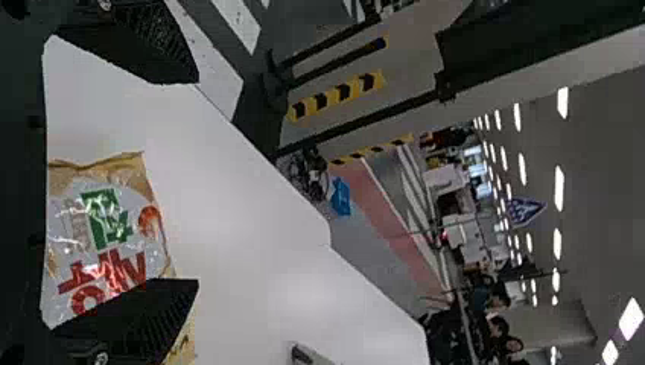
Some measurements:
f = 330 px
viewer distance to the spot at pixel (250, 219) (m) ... 0.6
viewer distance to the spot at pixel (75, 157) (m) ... 0.3
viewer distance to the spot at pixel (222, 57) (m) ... 2.0
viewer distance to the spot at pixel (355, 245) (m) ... 3.2
